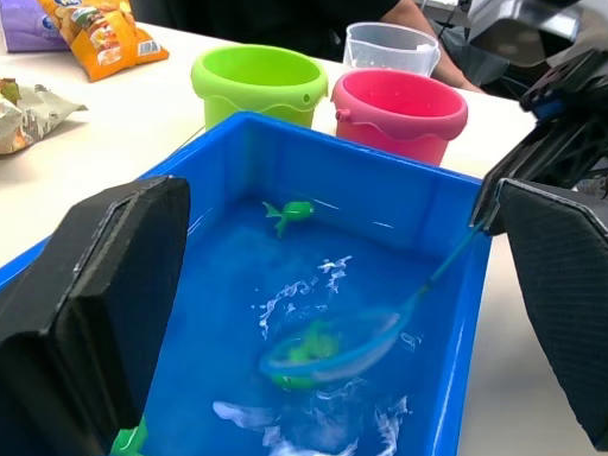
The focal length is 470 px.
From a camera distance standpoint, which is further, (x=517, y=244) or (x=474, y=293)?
(x=474, y=293)

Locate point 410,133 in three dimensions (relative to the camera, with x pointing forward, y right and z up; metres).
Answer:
(0.353, 0.081, 0.073)

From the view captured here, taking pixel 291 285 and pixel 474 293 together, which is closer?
pixel 474 293

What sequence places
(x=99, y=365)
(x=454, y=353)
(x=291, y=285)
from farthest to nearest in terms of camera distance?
(x=291, y=285), (x=454, y=353), (x=99, y=365)

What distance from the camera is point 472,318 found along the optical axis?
21.0cm

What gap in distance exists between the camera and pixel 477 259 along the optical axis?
0.745 feet

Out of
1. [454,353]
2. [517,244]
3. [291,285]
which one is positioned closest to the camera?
[517,244]

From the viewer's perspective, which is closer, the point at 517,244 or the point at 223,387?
the point at 517,244

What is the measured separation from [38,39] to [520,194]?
0.726 m

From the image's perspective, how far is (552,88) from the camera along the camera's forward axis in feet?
0.723

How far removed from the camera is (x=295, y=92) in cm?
37.2

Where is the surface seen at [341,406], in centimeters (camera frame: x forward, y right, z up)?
(23.9, 1.9, -9.1)

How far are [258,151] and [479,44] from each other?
6.96 inches

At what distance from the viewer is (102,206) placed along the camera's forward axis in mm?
74

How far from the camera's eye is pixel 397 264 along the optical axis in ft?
1.102

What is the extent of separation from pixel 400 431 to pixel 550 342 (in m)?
0.170

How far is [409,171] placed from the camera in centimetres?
32.0

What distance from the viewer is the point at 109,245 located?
0.065 m

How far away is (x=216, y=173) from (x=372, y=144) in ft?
0.409

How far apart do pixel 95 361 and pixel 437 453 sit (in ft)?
0.455

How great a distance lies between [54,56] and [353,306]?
0.606 m

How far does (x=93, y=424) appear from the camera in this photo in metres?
0.067

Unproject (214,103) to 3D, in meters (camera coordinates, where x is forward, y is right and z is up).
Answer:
(0.384, -0.074, 0.103)
